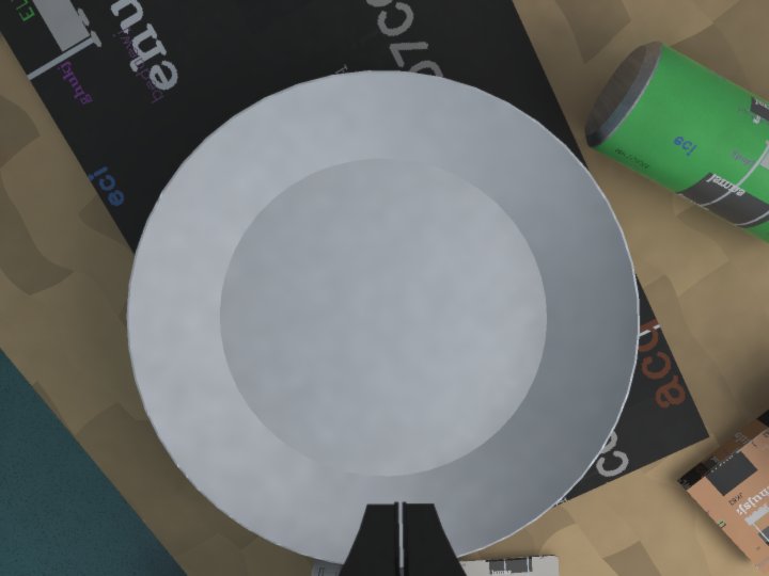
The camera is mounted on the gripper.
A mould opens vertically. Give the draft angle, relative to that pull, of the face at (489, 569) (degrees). 90
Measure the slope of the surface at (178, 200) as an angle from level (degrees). 40
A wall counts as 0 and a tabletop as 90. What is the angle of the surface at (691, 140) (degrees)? 69
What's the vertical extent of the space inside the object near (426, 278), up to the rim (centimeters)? 2.8
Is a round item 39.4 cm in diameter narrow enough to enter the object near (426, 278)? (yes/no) No.
